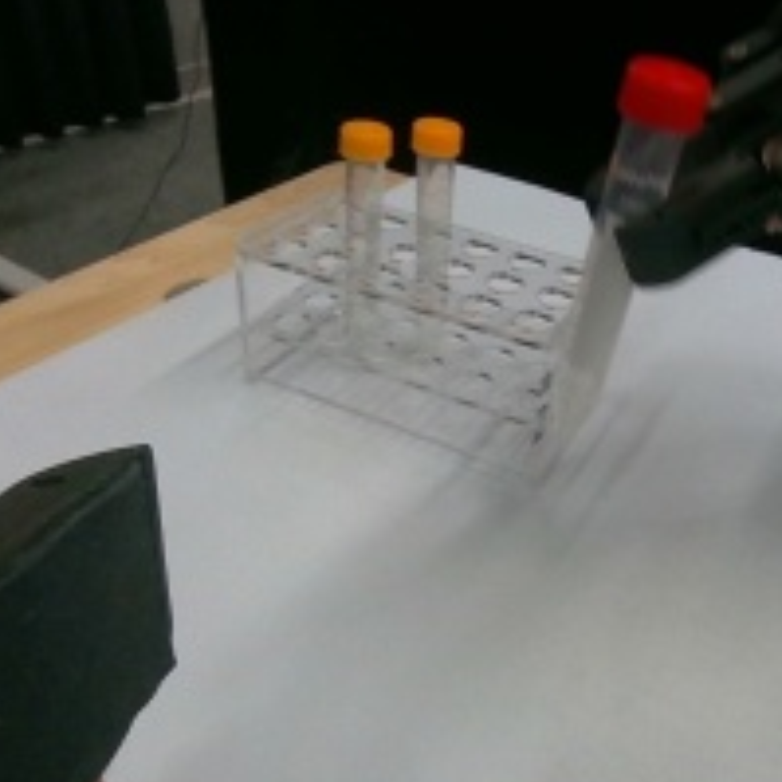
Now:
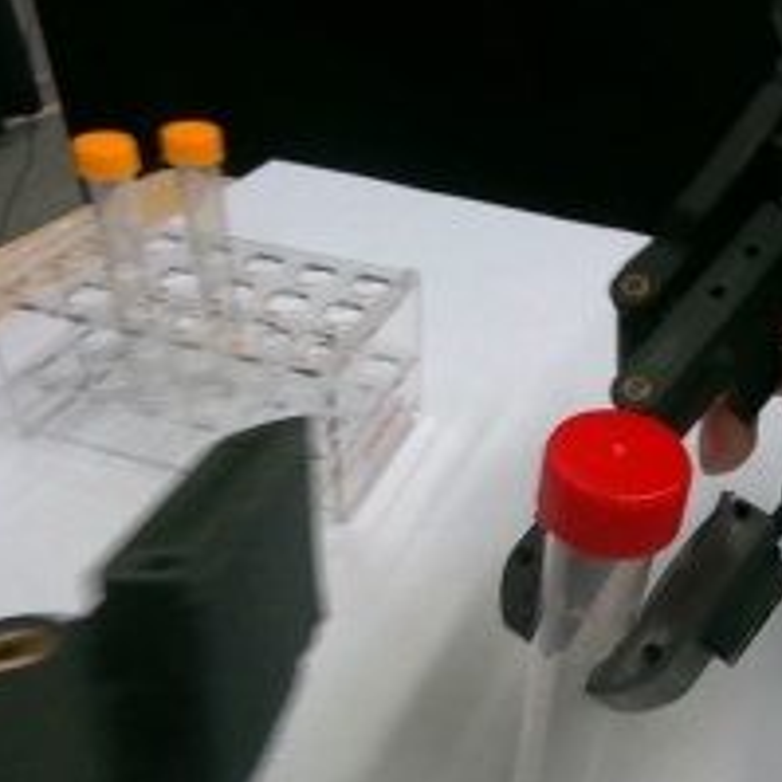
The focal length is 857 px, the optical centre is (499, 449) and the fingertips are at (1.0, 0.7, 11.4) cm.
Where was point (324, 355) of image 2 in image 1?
[545, 331]
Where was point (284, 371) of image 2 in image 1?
[506, 341]
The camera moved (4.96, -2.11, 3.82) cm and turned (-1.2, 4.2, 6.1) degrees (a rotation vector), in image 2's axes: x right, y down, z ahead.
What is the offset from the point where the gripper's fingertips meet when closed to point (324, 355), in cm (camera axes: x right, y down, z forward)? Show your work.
Same point in image 1: (545, 331)
Lens distortion: small
With the camera's turn undone = (545, 331) rotated by (1.2, -4.2, -6.1) degrees = (469, 312)
Parallax in x = 469 - 324 = 145 px
Pixels from centre = 469 - 499 = -30 px
Depth = (focal length * move right - pixels from centre * move ahead) / parallax = (857 * 4.96 - (-30) * 3.82) / 145 = (4250.72 - (-114.6)) / 145 = 4365.32 / 145 = 30.1 cm
Right of the camera = (x - centre x) * depth / focal length = (324 - 499) * 30.1 / 857 = -6.1 cm
Down from the camera = (y - centre y) * depth / focal length = (355 - 449) * 30.1 / 857 = -3.3 cm
From the fingertips = (right, down, depth) - fingertips = (-6.1, -3.3, 30.1) - (1.0, 0.7, 11.4) = (-7.1, -4.0, 18.7) cm
Is that point where the fingertips would close? no
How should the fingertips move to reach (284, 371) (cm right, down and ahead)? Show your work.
Same point in image 1: (506, 341)
Lens distortion: small
With the camera's turn undone = (506, 341) rotated by (1.2, -4.2, -6.1) degrees = (431, 326)
Parallax in x = 431 - 284 = 147 px
Pixels from centre = 431 - 499 = -68 px
Depth = (focal length * move right - pixels from centre * move ahead) / parallax = (857 * 4.96 - (-68) * 3.82) / 147 = (4250.72 - (-259.76)) / 147 = 4510.48 / 147 = 30.7 cm
Right of the camera = (x - centre x) * depth / focal length = (284 - 499) * 30.7 / 857 = -7.7 cm
Down from the camera = (y - centre y) * depth / focal length = (371 - 449) * 30.7 / 857 = -2.8 cm
From the fingertips = (right, down, depth) - fingertips = (-7.7, -2.8, 30.7) - (1.0, 0.7, 11.4) = (-8.7, -3.5, 19.3) cm
Is that point where the fingertips would close? no
